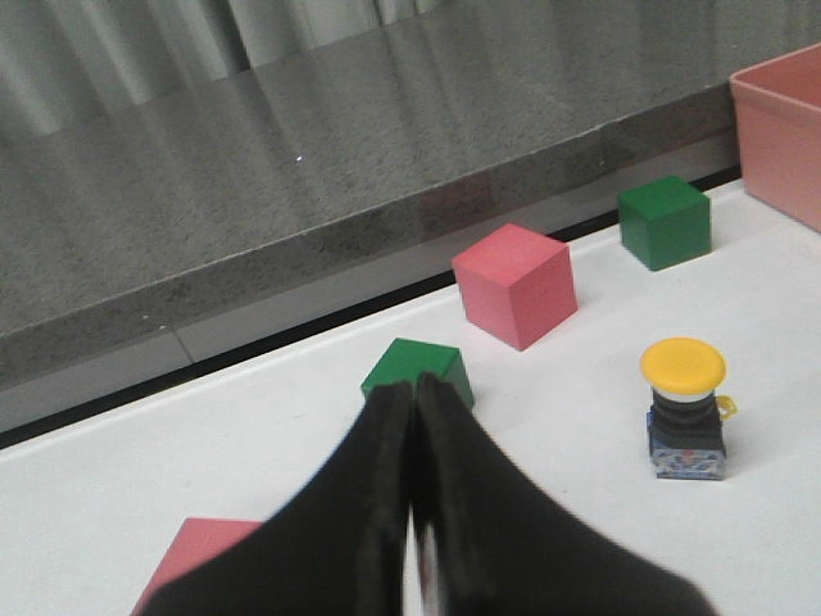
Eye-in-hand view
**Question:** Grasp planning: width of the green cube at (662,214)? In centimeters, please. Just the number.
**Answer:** 6.8

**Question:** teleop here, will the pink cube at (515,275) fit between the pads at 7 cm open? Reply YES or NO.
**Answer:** NO

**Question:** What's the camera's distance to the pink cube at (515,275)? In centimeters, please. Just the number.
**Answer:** 42.6

